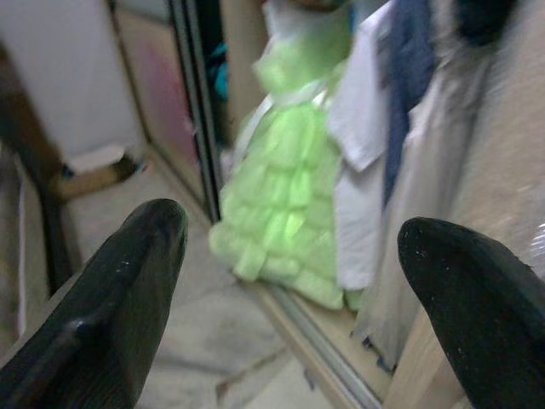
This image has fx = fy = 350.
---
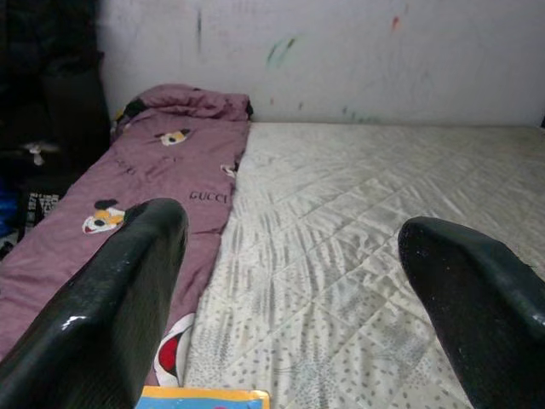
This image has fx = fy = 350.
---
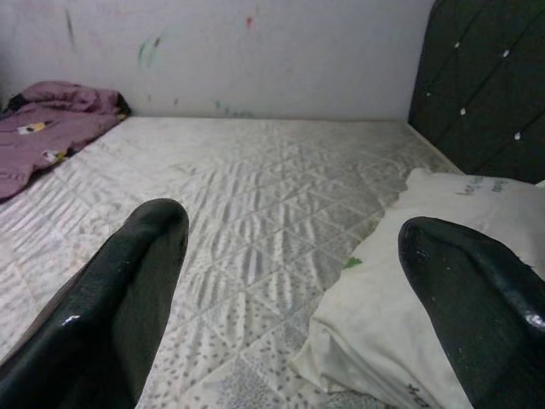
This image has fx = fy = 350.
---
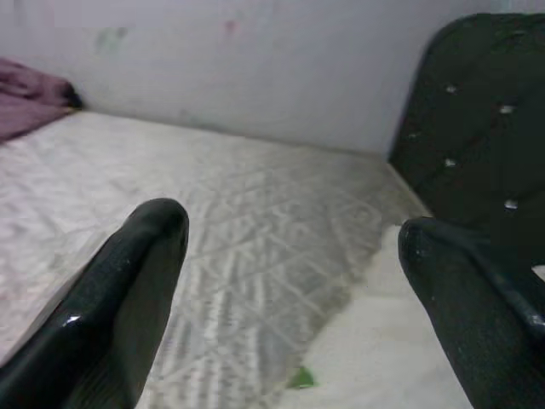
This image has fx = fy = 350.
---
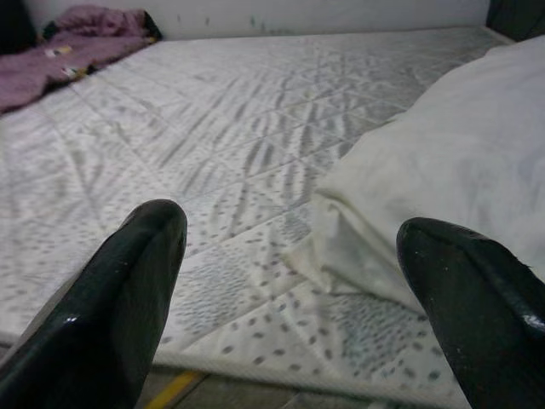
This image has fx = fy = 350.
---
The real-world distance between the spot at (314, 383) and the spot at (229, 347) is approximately 74 mm.
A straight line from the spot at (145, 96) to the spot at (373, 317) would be 762 mm long.
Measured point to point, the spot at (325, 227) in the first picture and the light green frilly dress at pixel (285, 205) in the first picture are 131 mm apart.
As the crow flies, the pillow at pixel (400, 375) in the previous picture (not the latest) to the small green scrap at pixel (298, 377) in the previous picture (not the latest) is 112 mm.
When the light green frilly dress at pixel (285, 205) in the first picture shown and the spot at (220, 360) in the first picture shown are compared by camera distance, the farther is the spot at (220, 360) in the first picture shown.
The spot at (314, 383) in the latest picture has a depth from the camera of 257 mm.
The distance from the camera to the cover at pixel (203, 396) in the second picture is 434 mm.
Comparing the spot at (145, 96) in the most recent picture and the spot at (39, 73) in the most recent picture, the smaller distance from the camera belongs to the spot at (145, 96) in the most recent picture.
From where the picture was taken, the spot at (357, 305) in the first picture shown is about 740 mm away.
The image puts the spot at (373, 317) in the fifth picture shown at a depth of 297 mm.
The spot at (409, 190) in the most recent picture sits 263 mm from the camera.
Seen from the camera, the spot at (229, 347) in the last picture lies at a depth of 284 mm.
